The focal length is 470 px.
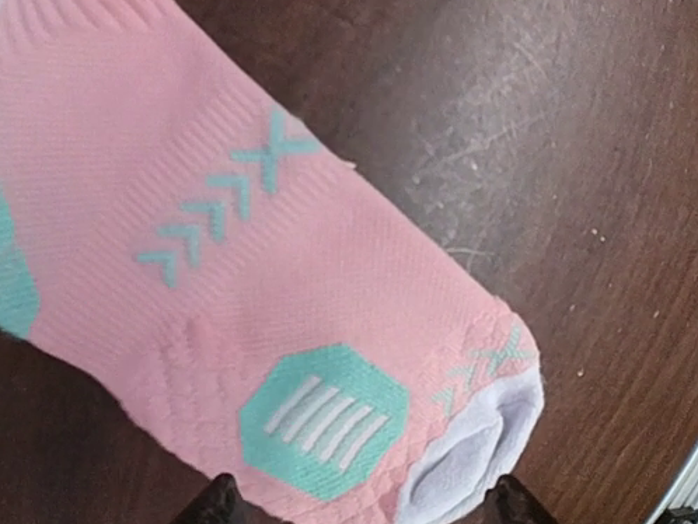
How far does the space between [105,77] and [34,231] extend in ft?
0.13

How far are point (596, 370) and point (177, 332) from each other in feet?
0.53

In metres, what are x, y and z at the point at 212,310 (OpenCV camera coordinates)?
(-0.033, 0.012, 0.112)

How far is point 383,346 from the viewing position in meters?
0.13

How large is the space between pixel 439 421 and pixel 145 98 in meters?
0.12

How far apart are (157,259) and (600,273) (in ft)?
0.49

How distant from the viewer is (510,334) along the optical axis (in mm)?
139

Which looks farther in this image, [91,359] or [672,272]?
[672,272]

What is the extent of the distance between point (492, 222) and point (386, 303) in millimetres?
43

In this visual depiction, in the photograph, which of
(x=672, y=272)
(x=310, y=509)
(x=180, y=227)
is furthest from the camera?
(x=672, y=272)

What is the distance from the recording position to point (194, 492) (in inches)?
5.28

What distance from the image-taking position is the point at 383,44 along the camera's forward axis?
0.11m

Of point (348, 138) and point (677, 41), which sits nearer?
point (348, 138)

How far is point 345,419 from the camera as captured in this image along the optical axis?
12.9cm

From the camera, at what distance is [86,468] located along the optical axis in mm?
121

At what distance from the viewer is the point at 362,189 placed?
115 mm

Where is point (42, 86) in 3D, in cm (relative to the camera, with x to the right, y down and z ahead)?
(-6.8, -3.9, 8.5)

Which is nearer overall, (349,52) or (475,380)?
(349,52)

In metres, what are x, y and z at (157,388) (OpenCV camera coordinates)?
(-0.050, 0.033, 0.113)

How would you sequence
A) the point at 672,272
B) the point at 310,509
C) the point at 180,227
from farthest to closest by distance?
the point at 672,272, the point at 310,509, the point at 180,227

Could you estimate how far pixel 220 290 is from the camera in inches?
4.40

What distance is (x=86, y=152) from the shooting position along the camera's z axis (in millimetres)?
93

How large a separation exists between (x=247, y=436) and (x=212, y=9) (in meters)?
0.11
